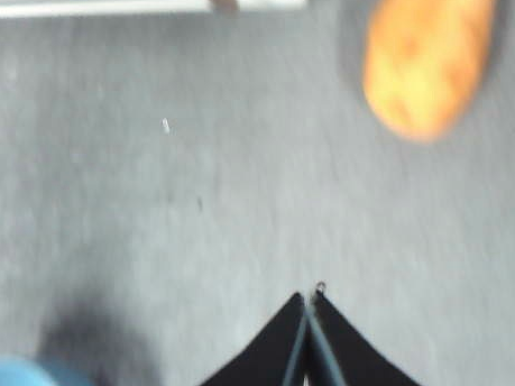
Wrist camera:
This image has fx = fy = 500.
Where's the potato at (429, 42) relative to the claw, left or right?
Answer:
Right.
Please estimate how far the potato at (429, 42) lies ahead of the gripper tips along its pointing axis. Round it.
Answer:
16 centimeters.
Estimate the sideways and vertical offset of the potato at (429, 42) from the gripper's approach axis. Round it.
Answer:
6 centimeters to the right; 6 centimeters up.
